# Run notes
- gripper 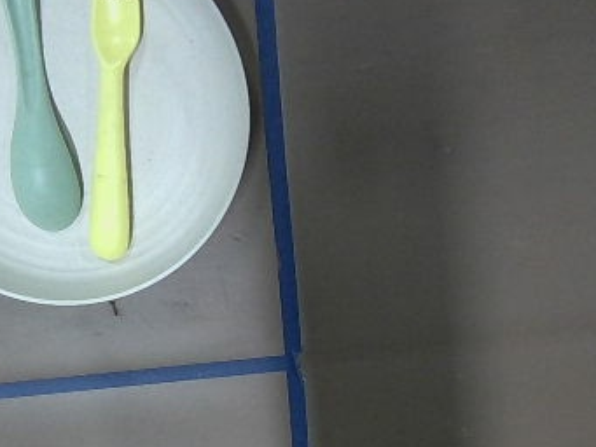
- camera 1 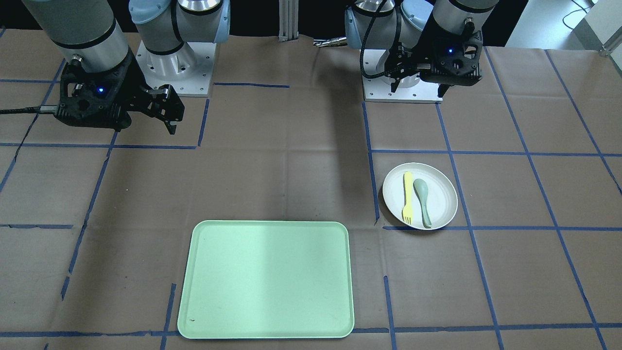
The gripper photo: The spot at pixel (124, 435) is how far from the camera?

47.6 cm

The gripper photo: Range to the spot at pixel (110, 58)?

42.5 cm

